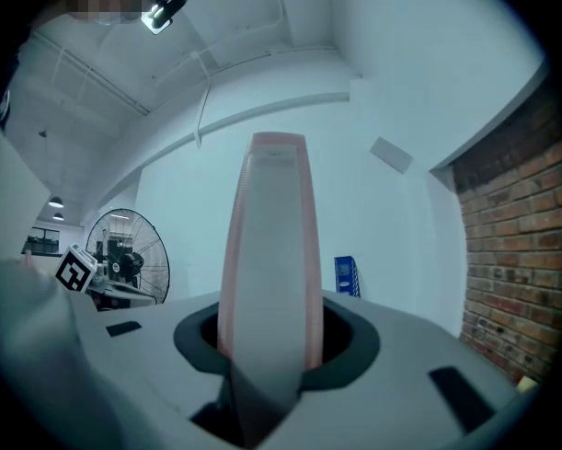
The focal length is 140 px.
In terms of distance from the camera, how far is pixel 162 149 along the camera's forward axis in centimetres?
104.3

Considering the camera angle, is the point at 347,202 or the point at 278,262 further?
the point at 347,202

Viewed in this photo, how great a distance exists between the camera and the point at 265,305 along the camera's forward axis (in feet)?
0.206

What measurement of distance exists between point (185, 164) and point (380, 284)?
1.622 meters

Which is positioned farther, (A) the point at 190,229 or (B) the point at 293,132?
(A) the point at 190,229

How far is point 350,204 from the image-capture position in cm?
68.5

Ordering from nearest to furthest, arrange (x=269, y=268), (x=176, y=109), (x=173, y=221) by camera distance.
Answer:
(x=269, y=268)
(x=173, y=221)
(x=176, y=109)

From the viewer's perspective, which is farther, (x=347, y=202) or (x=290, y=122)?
(x=290, y=122)

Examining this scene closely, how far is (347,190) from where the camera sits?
27.44 inches

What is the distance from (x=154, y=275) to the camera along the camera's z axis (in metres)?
0.701

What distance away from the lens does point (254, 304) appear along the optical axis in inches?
2.46

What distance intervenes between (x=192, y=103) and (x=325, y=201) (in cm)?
175.4

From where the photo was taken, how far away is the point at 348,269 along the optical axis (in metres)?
0.615

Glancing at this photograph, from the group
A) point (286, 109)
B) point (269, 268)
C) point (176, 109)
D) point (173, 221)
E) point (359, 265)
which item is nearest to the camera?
point (269, 268)

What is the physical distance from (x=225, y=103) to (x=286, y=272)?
4.756 feet

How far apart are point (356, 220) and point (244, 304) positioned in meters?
0.734

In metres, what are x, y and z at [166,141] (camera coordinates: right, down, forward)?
(-1.205, -0.872, 1.056)

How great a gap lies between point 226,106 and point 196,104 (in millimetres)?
541

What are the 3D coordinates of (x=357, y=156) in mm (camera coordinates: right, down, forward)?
(447, -393, 702)

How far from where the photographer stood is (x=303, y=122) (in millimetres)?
800

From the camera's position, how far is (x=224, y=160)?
895 mm

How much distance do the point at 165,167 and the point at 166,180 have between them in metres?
0.184

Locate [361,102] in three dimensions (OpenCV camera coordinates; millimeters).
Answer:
(522, -780, 639)
